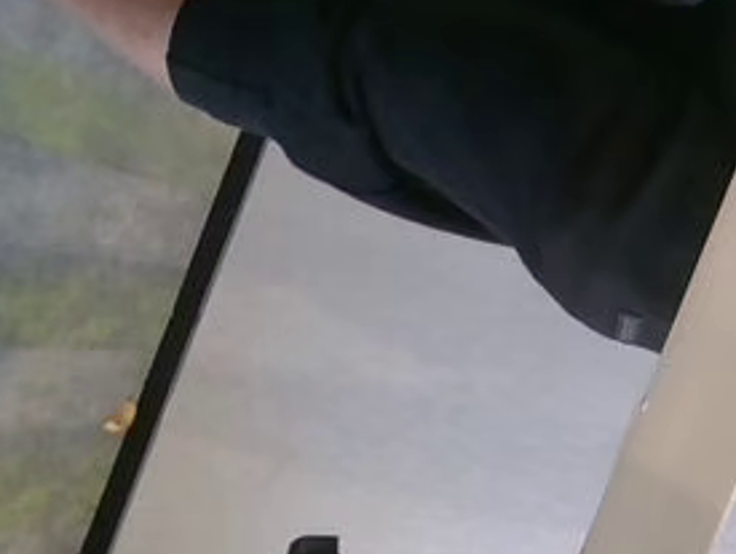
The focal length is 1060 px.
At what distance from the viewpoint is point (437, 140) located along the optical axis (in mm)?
631

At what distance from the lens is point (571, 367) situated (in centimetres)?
124.7

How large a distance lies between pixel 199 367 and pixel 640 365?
60.2 centimetres

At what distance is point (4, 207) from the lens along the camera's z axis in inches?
44.86

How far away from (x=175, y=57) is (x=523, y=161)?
273mm

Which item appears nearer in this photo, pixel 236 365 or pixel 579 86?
pixel 579 86

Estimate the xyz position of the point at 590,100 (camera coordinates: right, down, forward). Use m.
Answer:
(0.124, -0.098, 0.578)

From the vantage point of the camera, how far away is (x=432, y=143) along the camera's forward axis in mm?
636

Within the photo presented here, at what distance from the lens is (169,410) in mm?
1481

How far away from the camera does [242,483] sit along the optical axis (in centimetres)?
142.3

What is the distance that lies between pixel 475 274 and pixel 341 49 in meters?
0.67

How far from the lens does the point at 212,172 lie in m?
1.43

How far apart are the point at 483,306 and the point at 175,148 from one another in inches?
16.89

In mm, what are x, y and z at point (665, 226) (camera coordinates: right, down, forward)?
(163, -28, 565)

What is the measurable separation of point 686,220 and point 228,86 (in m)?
0.32

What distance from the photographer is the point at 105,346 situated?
1.38 m

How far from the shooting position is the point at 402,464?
1.33m

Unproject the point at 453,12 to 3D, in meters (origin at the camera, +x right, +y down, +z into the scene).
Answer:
(0.052, -0.158, 0.631)

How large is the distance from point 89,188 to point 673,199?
2.731 ft
